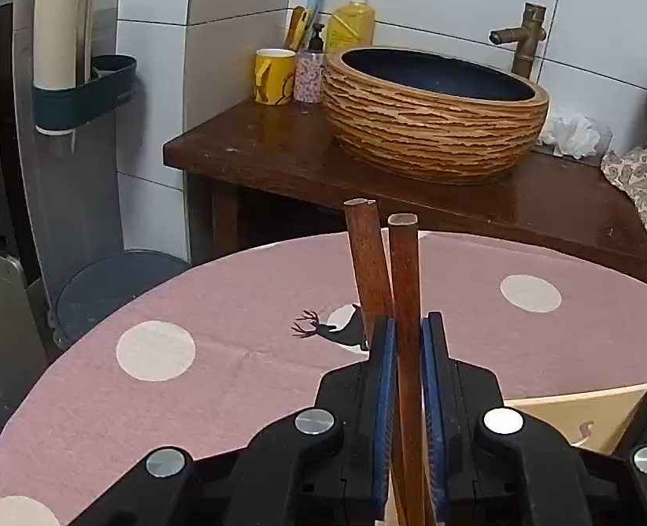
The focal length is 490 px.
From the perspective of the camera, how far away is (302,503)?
68mm

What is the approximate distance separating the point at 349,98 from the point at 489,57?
1.471 feet

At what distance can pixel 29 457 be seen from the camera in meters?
0.284

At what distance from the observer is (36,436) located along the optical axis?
0.983 ft

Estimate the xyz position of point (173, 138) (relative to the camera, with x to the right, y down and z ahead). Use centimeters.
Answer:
(-25.4, -19.7, 75.7)

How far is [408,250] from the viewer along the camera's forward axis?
11.6 centimetres

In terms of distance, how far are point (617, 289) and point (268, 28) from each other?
2.781 feet

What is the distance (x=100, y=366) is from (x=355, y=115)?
1.602 feet

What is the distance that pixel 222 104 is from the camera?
0.879 meters

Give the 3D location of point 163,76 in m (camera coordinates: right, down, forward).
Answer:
(-0.284, -0.305, 0.751)

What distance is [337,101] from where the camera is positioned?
693 millimetres

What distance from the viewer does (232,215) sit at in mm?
790

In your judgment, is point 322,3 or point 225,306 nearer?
point 225,306

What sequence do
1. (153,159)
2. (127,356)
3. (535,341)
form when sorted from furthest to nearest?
1. (153,159)
2. (535,341)
3. (127,356)

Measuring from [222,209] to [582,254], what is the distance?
56.3cm

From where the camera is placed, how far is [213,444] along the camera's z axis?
1.062 ft
